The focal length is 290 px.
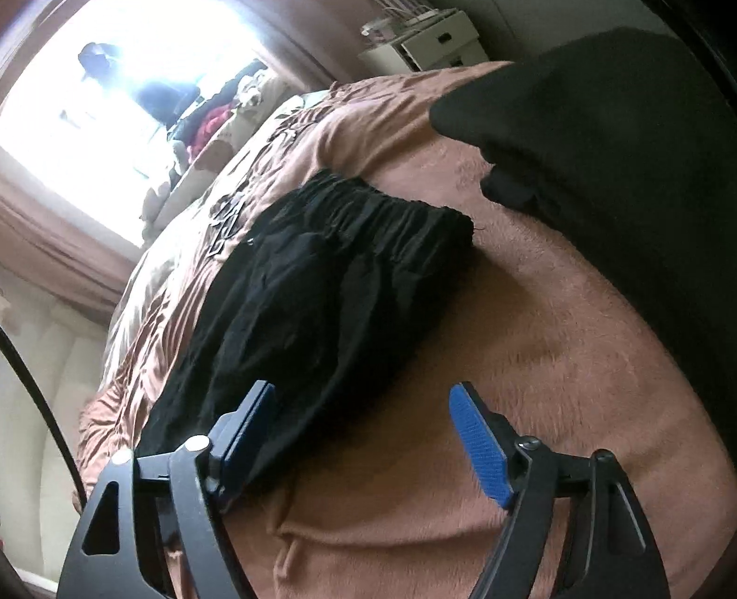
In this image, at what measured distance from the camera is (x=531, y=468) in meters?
0.059

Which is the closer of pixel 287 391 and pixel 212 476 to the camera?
pixel 212 476

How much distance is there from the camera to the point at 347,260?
0.194 m

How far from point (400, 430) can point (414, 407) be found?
0.59 inches

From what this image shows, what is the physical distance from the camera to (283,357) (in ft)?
0.559

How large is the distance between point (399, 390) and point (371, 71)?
1.553 metres

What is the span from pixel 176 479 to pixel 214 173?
1.566 metres

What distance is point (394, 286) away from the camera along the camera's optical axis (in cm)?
16.9

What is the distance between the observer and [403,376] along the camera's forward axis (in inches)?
6.67

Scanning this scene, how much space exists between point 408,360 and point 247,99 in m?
1.552

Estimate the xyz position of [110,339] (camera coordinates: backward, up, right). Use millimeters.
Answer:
(-1001, -160, -1241)

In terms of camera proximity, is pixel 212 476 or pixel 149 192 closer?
pixel 212 476

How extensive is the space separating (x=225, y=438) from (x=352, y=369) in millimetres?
91

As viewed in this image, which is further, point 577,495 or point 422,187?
point 422,187

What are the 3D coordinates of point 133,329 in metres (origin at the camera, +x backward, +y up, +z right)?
(-0.851, -0.090, -0.884)

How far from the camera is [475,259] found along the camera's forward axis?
17.9 centimetres

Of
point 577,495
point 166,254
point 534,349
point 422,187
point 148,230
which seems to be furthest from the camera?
point 148,230

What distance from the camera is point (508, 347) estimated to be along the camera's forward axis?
142mm

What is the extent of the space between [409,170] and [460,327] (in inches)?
6.79

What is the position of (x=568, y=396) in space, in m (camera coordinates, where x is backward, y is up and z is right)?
(-0.111, -0.043, 0.096)

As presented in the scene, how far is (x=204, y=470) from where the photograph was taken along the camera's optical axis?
0.060m

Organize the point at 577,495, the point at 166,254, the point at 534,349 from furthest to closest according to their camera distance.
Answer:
the point at 166,254, the point at 534,349, the point at 577,495

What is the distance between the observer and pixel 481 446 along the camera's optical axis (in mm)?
79
